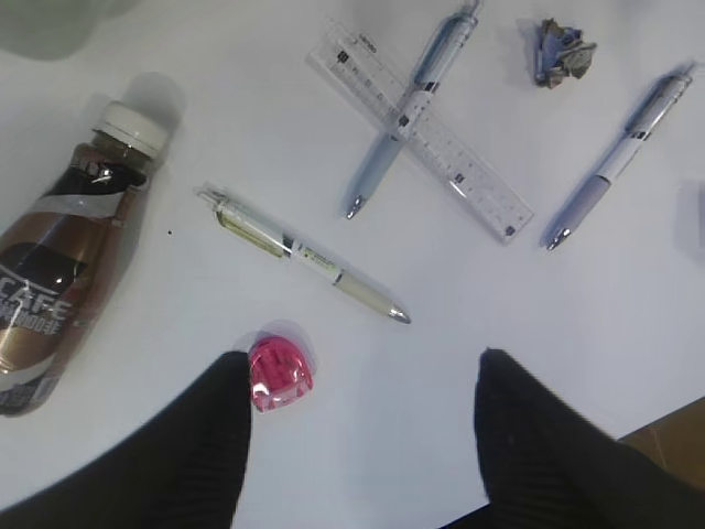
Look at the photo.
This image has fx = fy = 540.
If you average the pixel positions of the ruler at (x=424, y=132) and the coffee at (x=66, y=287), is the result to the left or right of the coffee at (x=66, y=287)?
right

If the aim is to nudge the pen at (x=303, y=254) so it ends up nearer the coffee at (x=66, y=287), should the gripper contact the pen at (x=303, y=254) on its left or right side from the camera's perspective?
right

